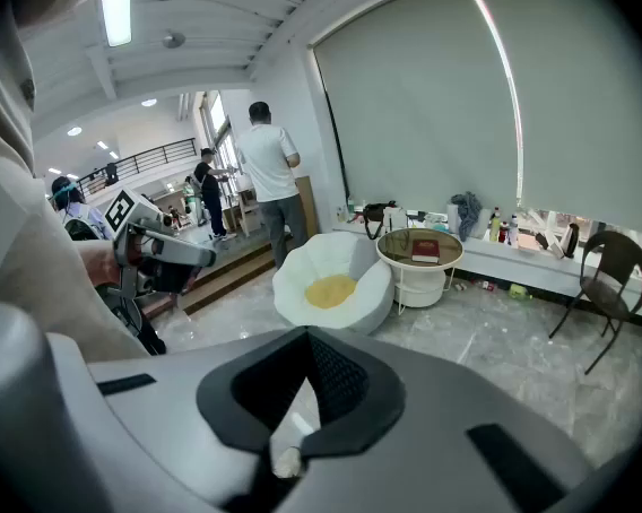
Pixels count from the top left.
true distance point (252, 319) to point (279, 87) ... 2.60 meters
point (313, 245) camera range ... 1.43 meters
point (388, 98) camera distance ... 1.10 meters
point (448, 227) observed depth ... 1.22 meters
